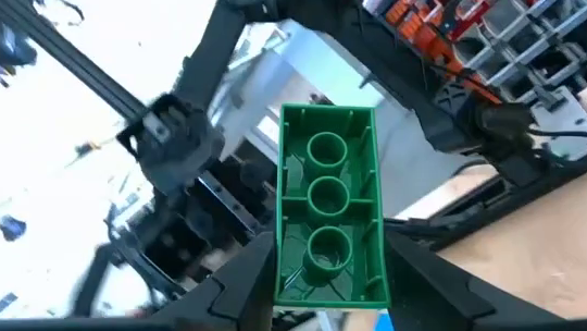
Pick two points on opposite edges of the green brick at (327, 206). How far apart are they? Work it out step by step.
True span ≈ 3.2 cm
Opposite edges: (277, 206), (381, 206)
Span in pixels = 381 − 277 = 104 px
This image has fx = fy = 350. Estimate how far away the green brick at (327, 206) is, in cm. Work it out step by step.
Distance = focal length × true span / span in pixels = 350 × 3.2 / 104 = 10.8 cm
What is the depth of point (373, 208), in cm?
11.0
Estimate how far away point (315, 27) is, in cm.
41.9
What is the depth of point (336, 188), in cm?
11.3
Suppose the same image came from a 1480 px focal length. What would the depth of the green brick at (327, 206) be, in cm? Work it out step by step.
Distance = focal length × true span / span in pixels = 1480 × 3.2 / 104 = 45.5 cm
